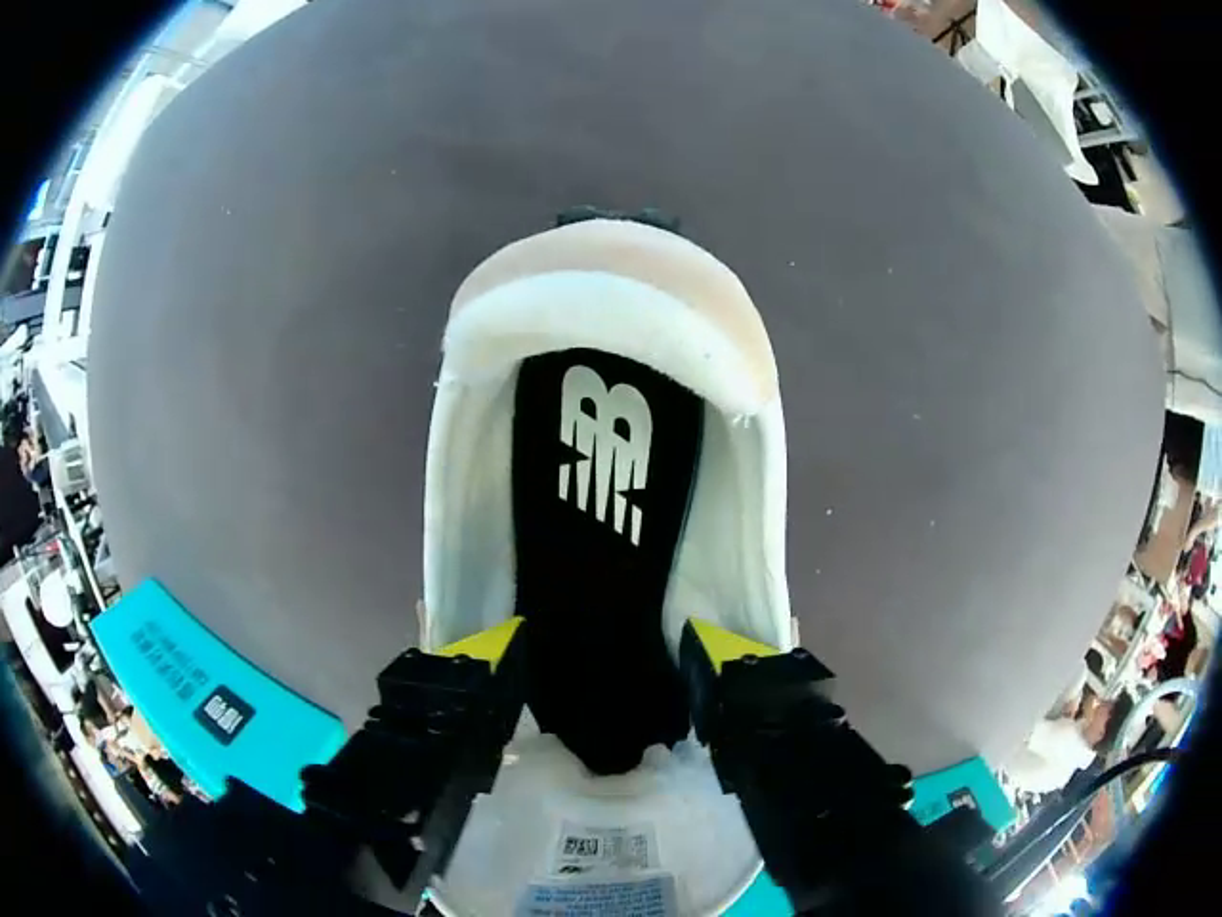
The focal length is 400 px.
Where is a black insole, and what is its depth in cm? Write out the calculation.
Location: (602, 554)
Endpoints: (516, 557), (670, 566)
Apparent size = √((670 − 516)² + (566 − 557)²) = 154 px
True size ≈ 5.4 cm
Depth = focal length × true size / apparent size = 400 × 5.4 / 154 = 14.0 cm
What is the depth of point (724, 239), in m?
0.144
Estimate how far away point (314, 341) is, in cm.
16.3
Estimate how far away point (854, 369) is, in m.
0.154
